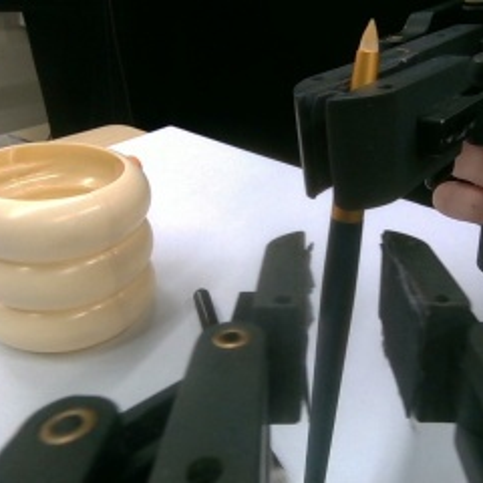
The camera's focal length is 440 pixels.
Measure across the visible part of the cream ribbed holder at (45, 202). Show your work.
True span: about 12.4 cm
Edges: (41, 143), (51, 350)
Span in the image = sqrt((51 - 41)^2 + (350 - 143)^2) = 207 px
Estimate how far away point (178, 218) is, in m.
0.40
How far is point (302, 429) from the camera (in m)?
0.23
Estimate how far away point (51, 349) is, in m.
0.24
